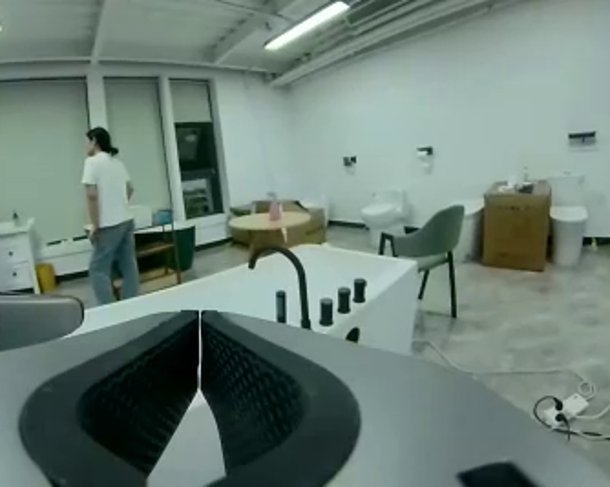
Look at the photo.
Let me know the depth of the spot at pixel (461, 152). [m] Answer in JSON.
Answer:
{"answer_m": 3.06}
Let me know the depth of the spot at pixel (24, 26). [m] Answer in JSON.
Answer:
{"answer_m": 1.17}
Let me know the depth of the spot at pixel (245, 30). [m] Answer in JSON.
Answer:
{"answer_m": 2.50}
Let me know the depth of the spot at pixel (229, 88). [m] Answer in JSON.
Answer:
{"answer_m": 3.52}
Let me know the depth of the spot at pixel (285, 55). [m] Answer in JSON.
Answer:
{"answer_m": 3.68}
